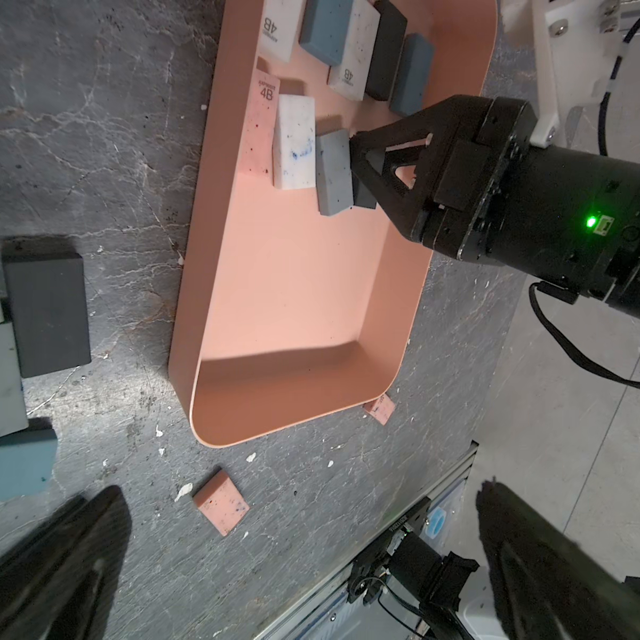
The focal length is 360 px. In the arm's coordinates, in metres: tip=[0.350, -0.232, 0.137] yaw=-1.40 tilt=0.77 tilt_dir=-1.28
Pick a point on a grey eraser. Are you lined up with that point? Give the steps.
Grey eraser: at (334, 172)
Spot straight below the gripper: (134, 345)
Offset right in the picture: about 0.120 m
Offset up in the picture: about 0.072 m
Picture right, in the arm's axes = (cos(yaw), sin(yaw)) = (cos(-1.40), sin(-1.40)) = (0.170, -0.985)
Picture up, in the arm's axes = (-sin(yaw), cos(yaw)) = (0.985, 0.170)
Move = offset right * picture right + offset up * picture up = 0.120 * (0.170, -0.985) + 0.072 * (0.985, 0.170) = (0.091, -0.106) m
New position = tip + move = (0.350, -0.232) + (0.091, -0.106) = (0.441, -0.338) m
Distance to move = sqrt(0.091^2 + (-0.106)^2) = 0.140 m
Lined up (within 0.02 m)? 0.140 >= 0.02, so no
